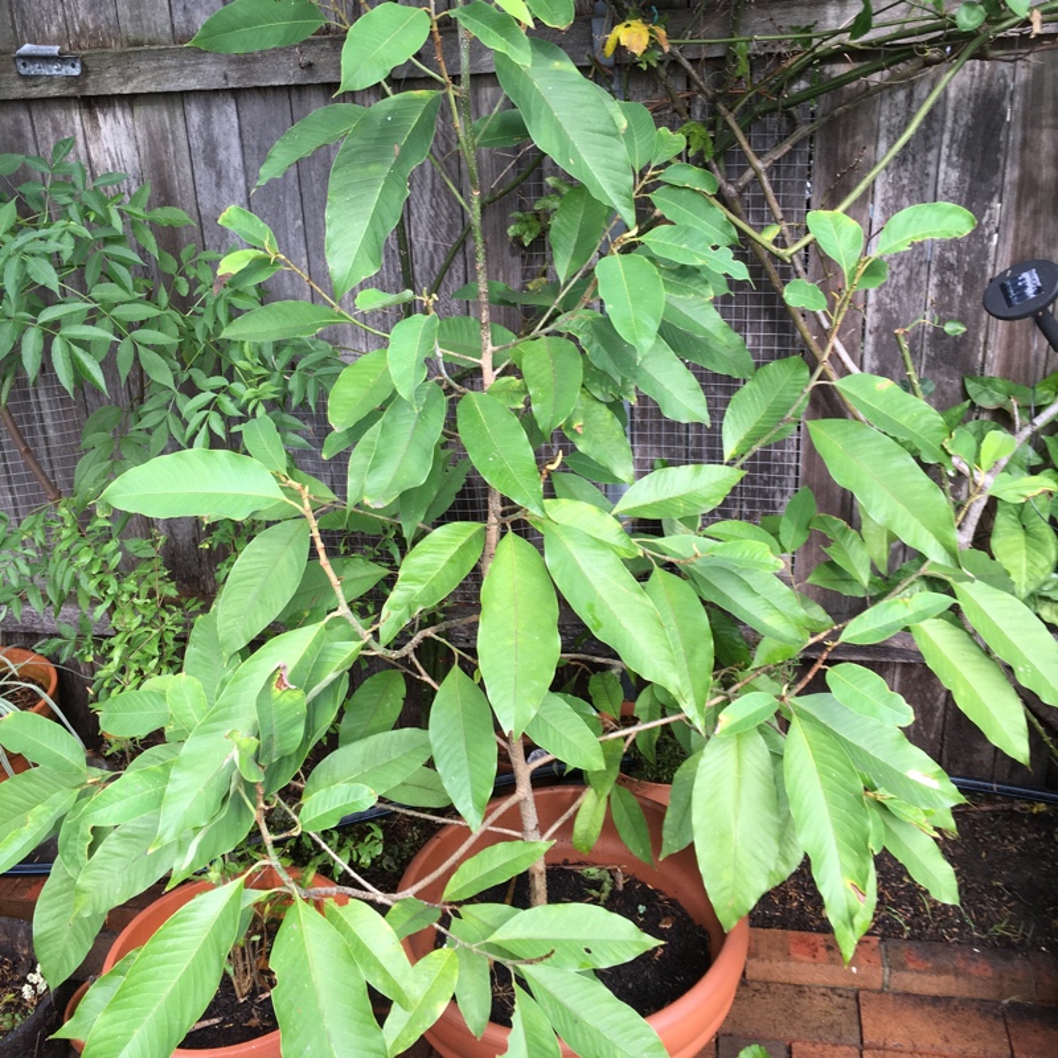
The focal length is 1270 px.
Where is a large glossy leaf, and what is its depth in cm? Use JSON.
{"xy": [831, 827], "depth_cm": 126.1}
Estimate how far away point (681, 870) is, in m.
1.738
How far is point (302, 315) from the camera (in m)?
1.527
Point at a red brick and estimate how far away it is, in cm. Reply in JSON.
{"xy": [958, 971], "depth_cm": 182.2}
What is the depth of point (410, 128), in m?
1.311
